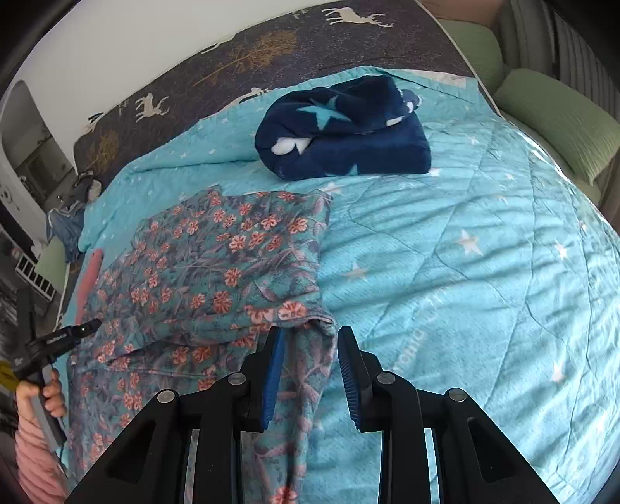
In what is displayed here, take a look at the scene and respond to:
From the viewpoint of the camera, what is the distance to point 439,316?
14.3 cm

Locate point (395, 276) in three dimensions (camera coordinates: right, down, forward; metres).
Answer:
(0.062, 0.003, 0.171)

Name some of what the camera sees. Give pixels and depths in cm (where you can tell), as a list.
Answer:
- folded navy star blanket (344, 128): 21.7 cm
- dark deer-print cover (271, 47)

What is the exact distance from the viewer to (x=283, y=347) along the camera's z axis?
113mm

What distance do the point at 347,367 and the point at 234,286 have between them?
135 millimetres

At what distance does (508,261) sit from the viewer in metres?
0.154

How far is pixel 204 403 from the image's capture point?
2.68 inches

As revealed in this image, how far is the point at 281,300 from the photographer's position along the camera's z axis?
0.535 feet

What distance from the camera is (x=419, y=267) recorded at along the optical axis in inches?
6.70

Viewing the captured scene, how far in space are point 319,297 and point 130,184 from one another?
0.976 metres

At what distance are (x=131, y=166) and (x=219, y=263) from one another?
92.3cm

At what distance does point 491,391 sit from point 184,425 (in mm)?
163

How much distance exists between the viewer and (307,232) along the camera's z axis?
0.655ft

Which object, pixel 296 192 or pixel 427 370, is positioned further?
pixel 296 192

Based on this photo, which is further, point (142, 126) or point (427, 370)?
point (142, 126)

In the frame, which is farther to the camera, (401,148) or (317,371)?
(401,148)

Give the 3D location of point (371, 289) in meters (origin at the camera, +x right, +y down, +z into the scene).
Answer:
(0.043, 0.012, 0.168)

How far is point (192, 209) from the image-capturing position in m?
0.316
